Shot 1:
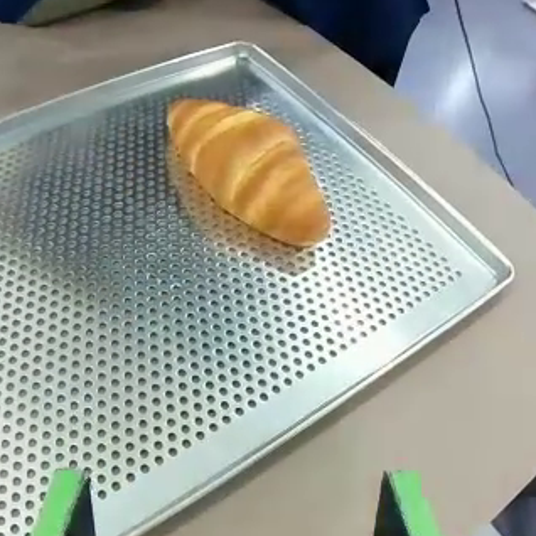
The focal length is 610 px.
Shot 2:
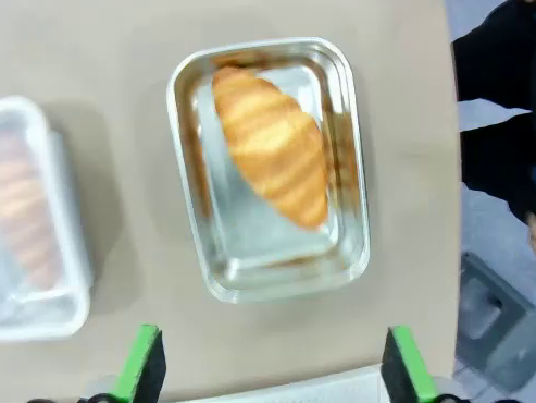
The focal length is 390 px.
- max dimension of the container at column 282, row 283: 0.187 meters
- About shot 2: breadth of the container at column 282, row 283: 0.130 meters
